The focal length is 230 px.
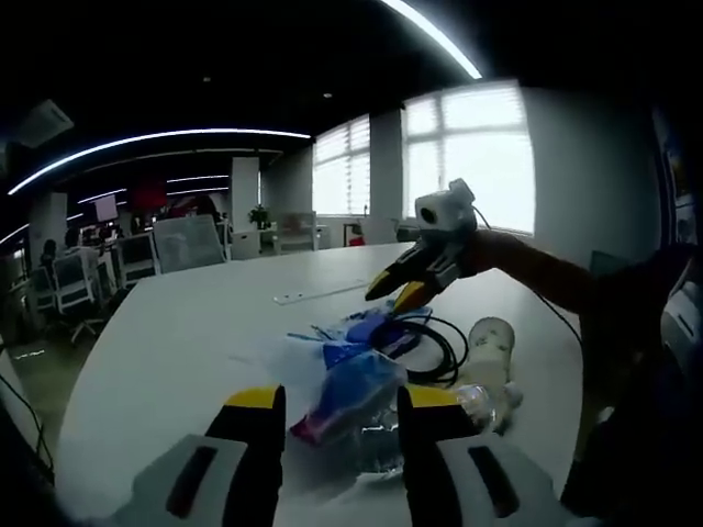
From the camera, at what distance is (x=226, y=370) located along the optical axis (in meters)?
0.272

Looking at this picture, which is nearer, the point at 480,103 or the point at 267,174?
the point at 480,103

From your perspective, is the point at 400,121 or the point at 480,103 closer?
the point at 480,103

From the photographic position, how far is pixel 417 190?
284.6 centimetres

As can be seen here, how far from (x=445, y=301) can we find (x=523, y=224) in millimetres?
2093

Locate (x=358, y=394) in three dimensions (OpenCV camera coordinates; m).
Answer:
(0.008, 0.083, 0.152)

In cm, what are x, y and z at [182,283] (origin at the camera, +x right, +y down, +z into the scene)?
(-55.3, 1.6, 63.9)

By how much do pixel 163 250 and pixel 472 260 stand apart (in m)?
1.413

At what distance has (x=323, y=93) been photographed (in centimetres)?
238.6

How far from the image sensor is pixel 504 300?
0.522 meters

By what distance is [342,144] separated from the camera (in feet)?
12.617

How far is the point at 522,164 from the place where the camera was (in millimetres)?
1650

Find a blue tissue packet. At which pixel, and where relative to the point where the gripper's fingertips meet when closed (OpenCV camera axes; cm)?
(354,387), offset (0.7, 2.6, 2.8)

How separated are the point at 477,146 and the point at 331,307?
263.6cm

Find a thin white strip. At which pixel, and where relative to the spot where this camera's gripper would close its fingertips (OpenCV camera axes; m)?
(319,292), offset (-0.071, -0.015, 0.467)

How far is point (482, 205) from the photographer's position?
2.160 m

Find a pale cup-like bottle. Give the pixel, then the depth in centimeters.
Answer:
(490, 336), 24.3 centimeters

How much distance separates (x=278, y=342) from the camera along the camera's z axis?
35.6 cm

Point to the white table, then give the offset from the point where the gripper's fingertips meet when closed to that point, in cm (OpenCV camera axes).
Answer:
(187, 340), offset (-28.1, 5.9, 20.5)

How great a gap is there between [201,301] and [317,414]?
20.20 inches

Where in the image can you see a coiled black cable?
(431, 349)
